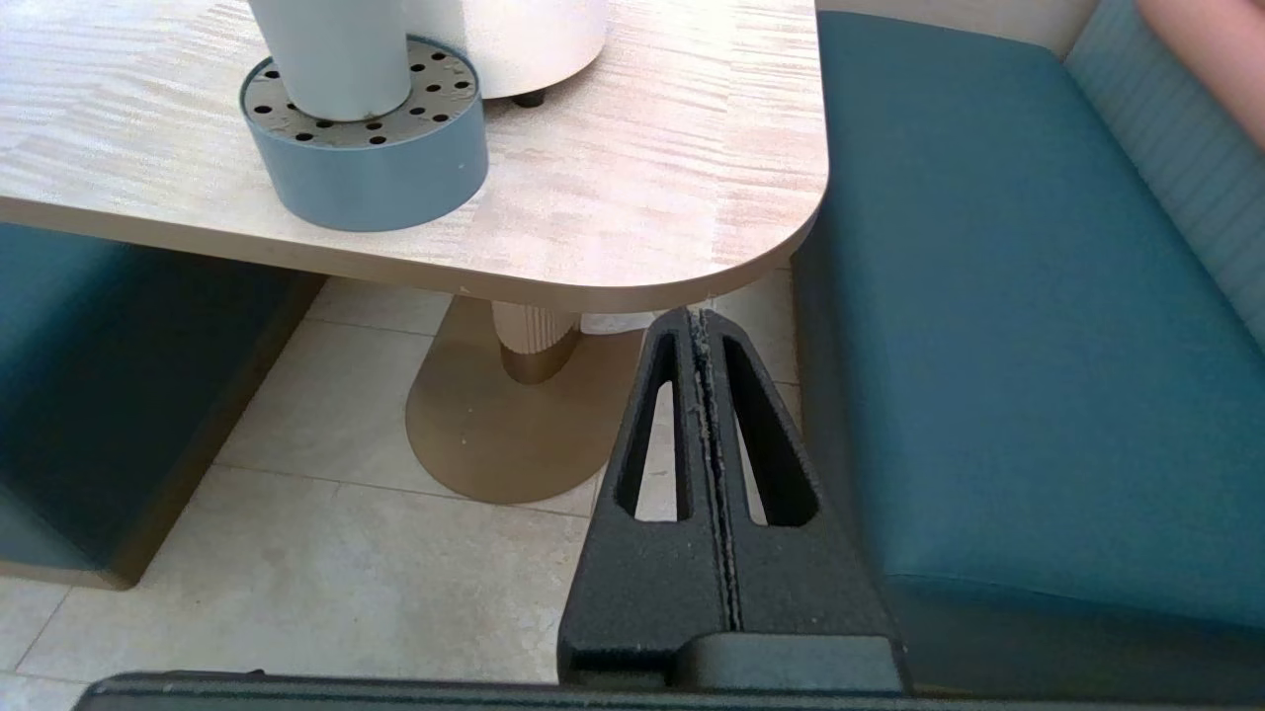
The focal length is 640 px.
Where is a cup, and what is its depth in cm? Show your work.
Location: (332, 54)
Edges: (274, 61), (408, 61)
Size in the image = 408 − 274 = 134 px
True size ≈ 6.1 cm
Depth = focal length × true size ÷ size in the image = 640 × 6.1 ÷ 134 = 29.1 cm
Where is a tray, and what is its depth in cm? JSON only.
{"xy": [366, 148], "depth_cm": 30.2}
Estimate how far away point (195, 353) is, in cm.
91.4
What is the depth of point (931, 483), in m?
0.63
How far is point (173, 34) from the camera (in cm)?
45.0
